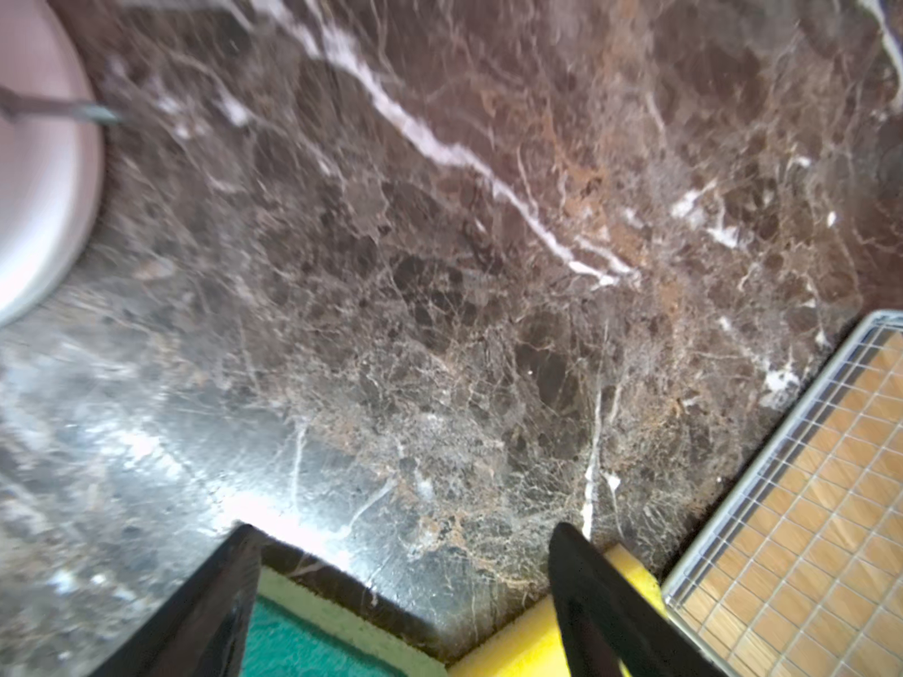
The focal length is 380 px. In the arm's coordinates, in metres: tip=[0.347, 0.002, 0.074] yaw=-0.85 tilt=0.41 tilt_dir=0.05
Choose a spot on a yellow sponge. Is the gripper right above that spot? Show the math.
Yellow sponge: at (522, 652)
Spot straight below the gripper: (356, 440)
Gap right in the picture ≈ 0.071 m
Gap up in the picture ≈ -0.095 m
Picture right, in the arm's axes = (cos(yaw), sin(yaw)) = (cos(-0.85), sin(-0.85)) = (0.660, -0.751)
Picture up, in the arm's axes = (-sin(yaw), cos(yaw)) = (0.751, 0.660)
Move = gap right · picture right + gap up · picture up = 0.071 · (0.660, -0.751) + (-0.095) · (0.751, 0.660) = (-0.024, -0.116) m
Goal = tip + move = (0.347, 0.002) + (-0.024, -0.116) = (0.323, -0.114) m
Distance to move = √((-0.024)² + (-0.116)²) = 0.118 m
Lined up (within 0.02 m)? 0.118 ≥ 0.02, so no
